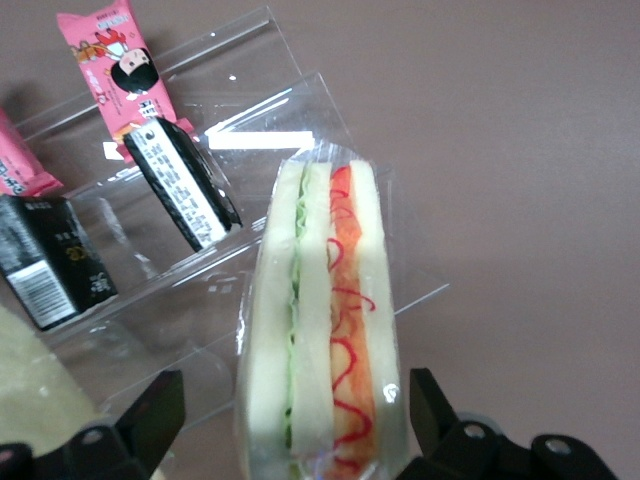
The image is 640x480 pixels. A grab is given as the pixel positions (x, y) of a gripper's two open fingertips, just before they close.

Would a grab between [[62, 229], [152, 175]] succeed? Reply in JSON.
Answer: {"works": false, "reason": "finger_hits_object"}

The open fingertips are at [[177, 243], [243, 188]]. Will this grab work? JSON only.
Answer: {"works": true}

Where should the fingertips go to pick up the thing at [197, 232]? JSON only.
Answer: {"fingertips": [[156, 211], [230, 166]]}

